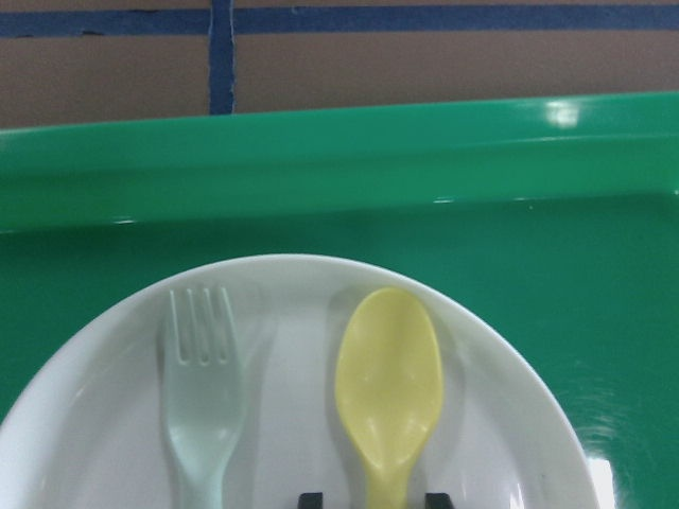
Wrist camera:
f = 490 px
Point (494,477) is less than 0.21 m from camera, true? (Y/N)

Y.

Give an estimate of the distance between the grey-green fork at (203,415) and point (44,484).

0.054 m.

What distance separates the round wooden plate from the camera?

Not in view.

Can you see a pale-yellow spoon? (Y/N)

Y.

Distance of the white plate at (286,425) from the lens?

0.162 m.

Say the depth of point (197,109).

0.179 m.

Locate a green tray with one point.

(317,170)

